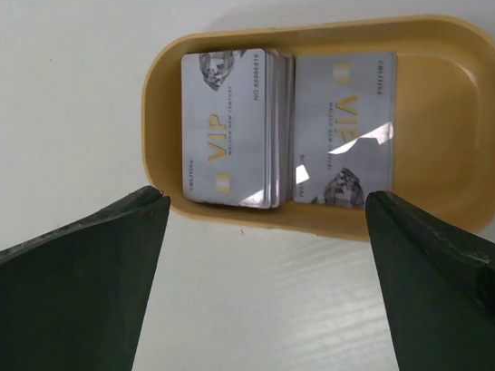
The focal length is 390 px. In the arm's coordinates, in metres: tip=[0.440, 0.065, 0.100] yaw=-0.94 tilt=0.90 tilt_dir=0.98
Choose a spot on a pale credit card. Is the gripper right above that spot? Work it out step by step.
Pale credit card: at (345, 82)
Going straight down, the gripper lands at: (324, 177)
Gap right in the image ≈ 0.012 m
Gap up in the image ≈ 0.055 m
Image right, in the arm's axes = (cos(yaw), sin(yaw)) = (cos(-0.94), sin(-0.94)) = (0.590, -0.808)
Image up, in the arm's axes = (-sin(yaw), cos(yaw)) = (0.808, 0.590)
Move = gap right × image right + gap up × image up = 0.012 × (0.590, -0.808) + 0.055 × (0.808, 0.590) = (0.052, 0.023) m
Target = tip + move = (0.440, 0.065) + (0.052, 0.023) = (0.492, 0.088) m
Distance to move = √(0.052² + 0.023²) = 0.057 m
Lined up (within 0.02 m)? 0.057 ≥ 0.02, so no
